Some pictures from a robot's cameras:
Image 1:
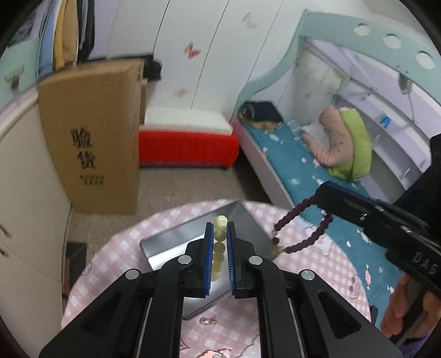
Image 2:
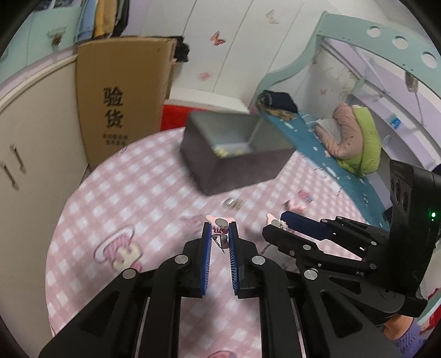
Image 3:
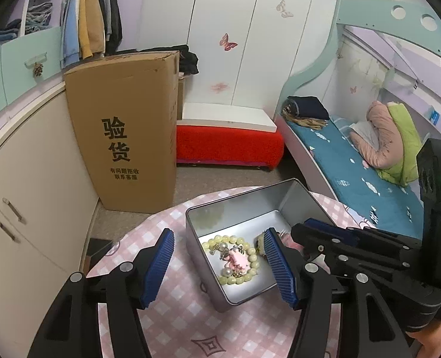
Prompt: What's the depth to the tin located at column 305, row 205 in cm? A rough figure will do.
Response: Approx. 21 centimeters

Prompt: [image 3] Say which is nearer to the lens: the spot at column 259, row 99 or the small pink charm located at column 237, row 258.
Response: The small pink charm located at column 237, row 258

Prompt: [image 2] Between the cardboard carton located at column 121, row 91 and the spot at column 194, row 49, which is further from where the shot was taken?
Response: The spot at column 194, row 49

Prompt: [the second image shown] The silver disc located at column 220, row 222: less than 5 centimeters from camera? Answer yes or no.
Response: No

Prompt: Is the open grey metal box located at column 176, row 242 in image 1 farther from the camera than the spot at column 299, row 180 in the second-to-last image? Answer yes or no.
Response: No

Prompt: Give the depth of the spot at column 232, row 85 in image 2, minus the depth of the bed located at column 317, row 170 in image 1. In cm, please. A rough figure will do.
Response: 19 centimeters

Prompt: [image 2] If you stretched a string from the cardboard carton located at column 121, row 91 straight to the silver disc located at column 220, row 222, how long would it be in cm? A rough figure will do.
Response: Approx. 77 centimeters

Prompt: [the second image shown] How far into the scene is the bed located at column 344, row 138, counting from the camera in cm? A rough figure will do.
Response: Approx. 115 centimeters

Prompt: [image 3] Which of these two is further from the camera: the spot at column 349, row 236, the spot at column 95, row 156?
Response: The spot at column 95, row 156

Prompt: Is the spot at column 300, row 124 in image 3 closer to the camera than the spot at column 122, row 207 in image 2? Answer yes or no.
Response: No

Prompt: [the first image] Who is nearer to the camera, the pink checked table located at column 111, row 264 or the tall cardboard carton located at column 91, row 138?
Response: The pink checked table

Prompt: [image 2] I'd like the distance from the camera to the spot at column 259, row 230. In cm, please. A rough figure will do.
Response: Approx. 20 centimeters

